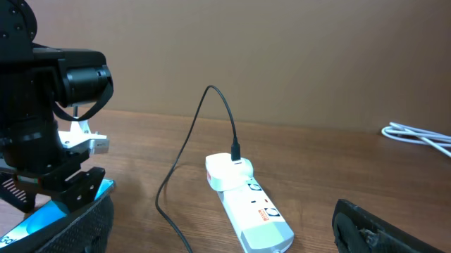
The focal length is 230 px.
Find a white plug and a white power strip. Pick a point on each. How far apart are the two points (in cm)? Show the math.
White plug: at (229, 173), depth ~ 33.8 cm
White power strip: at (265, 234), depth ~ 27.8 cm
Offset across the image ~ 7.6 cm
Depth offset = 33.8 - 27.8 = 6.0 cm
Straight-line distance = sqrt(offset across the image**2 + depth offset**2) = sqrt(7.6**2 + 6.0**2) = 9.7 cm
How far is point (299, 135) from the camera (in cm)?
58.0
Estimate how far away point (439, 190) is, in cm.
39.9
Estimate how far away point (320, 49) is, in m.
0.543
